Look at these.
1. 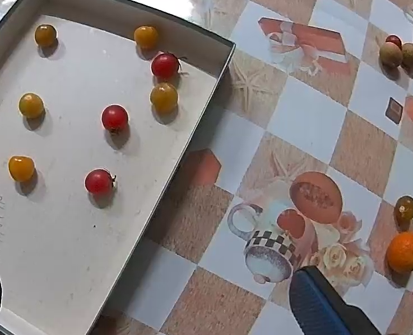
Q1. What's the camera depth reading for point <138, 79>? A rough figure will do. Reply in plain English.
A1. It's about 11 in away.

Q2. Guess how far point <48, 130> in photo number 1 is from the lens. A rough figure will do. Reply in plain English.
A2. It's 11 in away.

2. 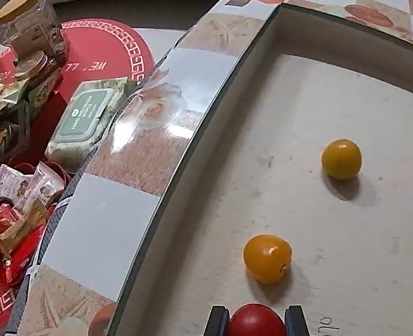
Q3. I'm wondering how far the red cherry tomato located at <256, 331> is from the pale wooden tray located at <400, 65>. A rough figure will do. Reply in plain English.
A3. 9 in or so.

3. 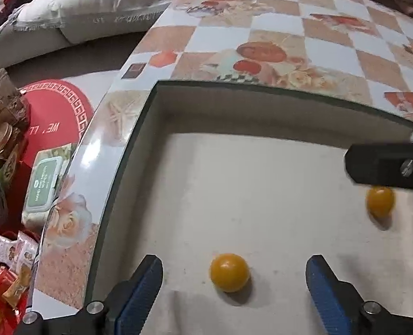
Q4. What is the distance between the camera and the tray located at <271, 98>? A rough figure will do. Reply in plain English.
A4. Roughly 7 in.

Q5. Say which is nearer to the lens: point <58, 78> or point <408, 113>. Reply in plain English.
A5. The closer one is point <408, 113>.

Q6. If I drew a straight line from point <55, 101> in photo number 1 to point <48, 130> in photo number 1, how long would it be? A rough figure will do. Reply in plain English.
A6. It comes to 1 in.

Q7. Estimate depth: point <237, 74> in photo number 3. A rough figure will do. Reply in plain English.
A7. I'd say 9 in.

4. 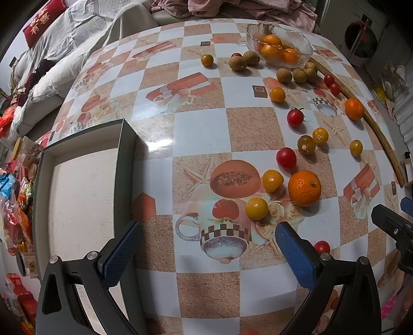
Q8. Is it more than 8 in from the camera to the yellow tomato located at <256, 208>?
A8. no

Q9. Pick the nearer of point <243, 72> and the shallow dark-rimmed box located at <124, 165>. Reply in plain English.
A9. The nearer one is the shallow dark-rimmed box located at <124, 165>.

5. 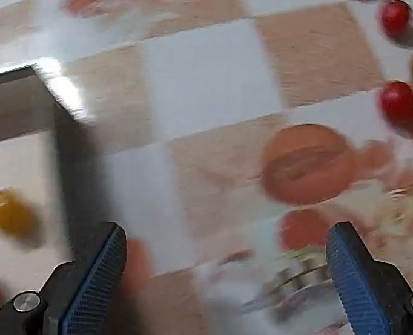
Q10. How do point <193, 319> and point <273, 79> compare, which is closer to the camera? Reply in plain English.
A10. It looks like point <193, 319> is nearer.

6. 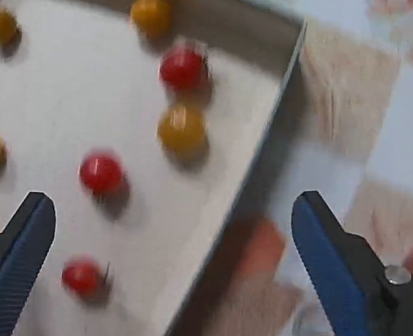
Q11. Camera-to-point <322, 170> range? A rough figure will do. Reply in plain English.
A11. The depth is 7 in.

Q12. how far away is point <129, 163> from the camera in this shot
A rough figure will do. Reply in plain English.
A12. Somewhere near 7 in.

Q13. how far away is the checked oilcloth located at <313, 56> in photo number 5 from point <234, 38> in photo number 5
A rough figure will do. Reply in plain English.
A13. Around 2 in, point to point.

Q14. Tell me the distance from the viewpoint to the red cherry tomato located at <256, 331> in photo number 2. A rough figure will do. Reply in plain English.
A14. I'd estimate 4 in.

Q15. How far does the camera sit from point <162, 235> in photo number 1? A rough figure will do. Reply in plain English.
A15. About 11 in from the camera.

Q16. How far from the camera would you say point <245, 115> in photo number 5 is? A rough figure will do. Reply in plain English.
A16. That's 7 in.

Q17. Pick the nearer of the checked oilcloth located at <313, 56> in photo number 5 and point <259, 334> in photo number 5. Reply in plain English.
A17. Should be point <259, 334> in photo number 5.

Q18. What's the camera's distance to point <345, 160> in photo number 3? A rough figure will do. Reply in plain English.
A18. 4 in.

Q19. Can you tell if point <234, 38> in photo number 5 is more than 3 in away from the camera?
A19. yes

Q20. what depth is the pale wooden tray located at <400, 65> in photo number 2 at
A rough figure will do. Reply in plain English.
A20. Maybe 8 in.

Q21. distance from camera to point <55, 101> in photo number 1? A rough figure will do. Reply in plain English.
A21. That's 11 in.

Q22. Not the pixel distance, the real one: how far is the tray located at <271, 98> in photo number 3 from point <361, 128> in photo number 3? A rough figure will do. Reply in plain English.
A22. Estimated: 3 in.

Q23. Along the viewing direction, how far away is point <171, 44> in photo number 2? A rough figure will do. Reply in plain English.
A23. The camera is 44 in from point <171, 44> in photo number 2.

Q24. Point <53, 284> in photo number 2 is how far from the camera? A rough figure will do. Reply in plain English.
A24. Point <53, 284> in photo number 2 sits about 6 in away.

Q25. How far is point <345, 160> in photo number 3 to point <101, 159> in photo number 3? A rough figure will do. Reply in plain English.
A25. It comes to 7 in.

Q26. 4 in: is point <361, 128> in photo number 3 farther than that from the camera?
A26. yes

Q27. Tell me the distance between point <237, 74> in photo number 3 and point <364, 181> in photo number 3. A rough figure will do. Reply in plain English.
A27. Roughly 6 in.

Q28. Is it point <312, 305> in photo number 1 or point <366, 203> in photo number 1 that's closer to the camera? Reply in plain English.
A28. Point <312, 305> in photo number 1 is closer.

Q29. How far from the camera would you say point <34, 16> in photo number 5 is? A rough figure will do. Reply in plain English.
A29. Roughly 8 in.

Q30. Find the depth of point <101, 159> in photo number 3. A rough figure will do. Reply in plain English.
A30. 7 in, roughly.

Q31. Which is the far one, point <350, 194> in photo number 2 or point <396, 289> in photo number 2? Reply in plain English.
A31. Probably point <350, 194> in photo number 2.

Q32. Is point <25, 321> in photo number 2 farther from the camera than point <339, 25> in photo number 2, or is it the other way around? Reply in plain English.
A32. I'd go with point <339, 25> in photo number 2.

